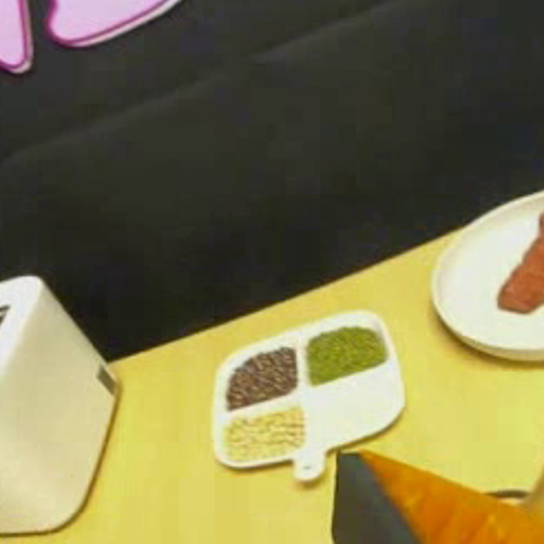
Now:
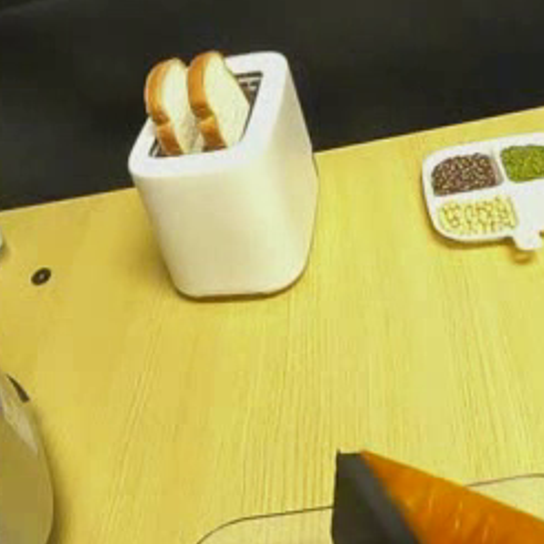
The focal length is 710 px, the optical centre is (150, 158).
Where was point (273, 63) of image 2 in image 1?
[25, 290]
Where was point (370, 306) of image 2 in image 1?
out of view
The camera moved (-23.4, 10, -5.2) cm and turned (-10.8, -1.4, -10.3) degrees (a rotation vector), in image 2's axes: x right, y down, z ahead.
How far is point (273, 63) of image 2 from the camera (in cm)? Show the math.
Match in image 1: (25, 290)
Lens distortion: too large to triangulate
Depth ≈ 71.2 cm
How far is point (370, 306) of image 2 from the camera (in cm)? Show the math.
Match in image 1: out of view, so can't triangulate
Depth ≈ 57.4 cm
